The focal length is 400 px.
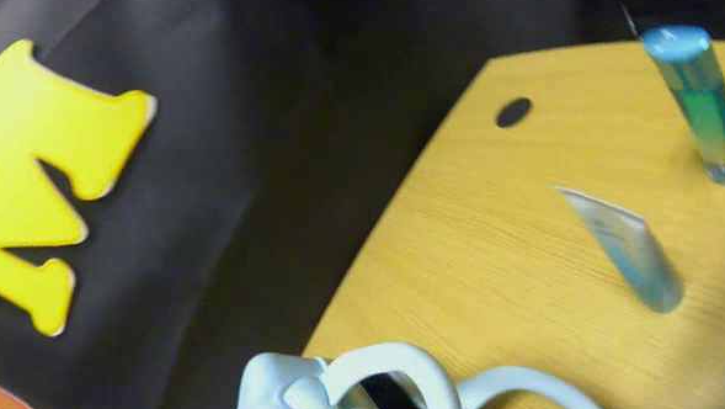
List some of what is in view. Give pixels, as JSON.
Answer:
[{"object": "blue-green tube", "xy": [699, 102]}, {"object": "clear tube", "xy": [624, 247]}]

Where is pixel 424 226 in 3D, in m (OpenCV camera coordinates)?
(0.078, 0.031, 0.494)

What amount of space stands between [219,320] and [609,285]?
48.7 cm

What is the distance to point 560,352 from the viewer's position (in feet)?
0.799

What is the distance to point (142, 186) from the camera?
17.87 inches

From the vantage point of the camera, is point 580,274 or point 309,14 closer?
point 580,274

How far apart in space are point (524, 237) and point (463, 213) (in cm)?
10.6

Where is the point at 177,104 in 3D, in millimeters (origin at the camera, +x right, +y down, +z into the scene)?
(-245, -158, 457)

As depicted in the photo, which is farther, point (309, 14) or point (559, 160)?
point (309, 14)

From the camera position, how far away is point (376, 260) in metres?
0.535

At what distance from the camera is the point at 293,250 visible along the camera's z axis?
54.1 cm

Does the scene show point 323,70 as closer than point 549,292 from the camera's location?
No

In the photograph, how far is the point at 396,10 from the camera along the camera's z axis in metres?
0.538

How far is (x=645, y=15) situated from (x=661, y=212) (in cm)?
61.1

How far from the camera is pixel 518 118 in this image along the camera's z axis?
0.462 meters

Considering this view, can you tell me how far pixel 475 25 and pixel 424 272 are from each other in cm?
48.0

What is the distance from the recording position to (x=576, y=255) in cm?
28.9

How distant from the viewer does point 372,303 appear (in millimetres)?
484
